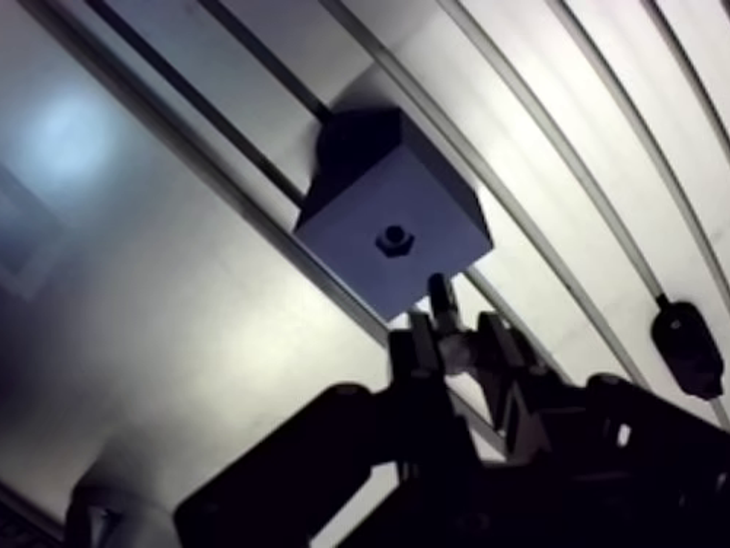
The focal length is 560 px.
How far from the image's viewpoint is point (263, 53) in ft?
1.014

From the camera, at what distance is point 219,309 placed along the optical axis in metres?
0.386

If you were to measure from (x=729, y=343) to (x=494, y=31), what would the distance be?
32.0 cm

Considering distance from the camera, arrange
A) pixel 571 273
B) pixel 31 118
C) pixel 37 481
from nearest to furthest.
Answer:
pixel 31 118, pixel 571 273, pixel 37 481

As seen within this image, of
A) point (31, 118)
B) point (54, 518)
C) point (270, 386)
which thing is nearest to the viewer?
point (31, 118)

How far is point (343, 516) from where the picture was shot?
512 mm

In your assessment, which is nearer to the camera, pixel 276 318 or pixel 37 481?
pixel 276 318

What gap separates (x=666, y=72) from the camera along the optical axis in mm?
292

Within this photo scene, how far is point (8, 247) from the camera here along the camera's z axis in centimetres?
36.5

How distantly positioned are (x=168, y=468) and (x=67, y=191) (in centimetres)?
28.6

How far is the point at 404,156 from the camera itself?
0.262 m

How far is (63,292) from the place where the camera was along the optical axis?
0.383 m

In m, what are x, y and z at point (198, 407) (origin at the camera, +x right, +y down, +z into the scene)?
(-0.138, 0.111, 0.442)

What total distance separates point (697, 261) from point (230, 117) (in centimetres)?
33.8

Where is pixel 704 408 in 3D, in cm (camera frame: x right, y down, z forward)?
(31.2, 12.2, 43.4)

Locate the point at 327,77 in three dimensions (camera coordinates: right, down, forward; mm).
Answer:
(-22, -114, 310)

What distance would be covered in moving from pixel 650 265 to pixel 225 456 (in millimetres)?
388

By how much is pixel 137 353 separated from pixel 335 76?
0.260 m

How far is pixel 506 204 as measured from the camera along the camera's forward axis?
353 mm

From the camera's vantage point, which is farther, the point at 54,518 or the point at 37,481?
the point at 54,518

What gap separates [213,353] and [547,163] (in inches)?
10.70

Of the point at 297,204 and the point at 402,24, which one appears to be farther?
the point at 297,204

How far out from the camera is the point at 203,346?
404 millimetres
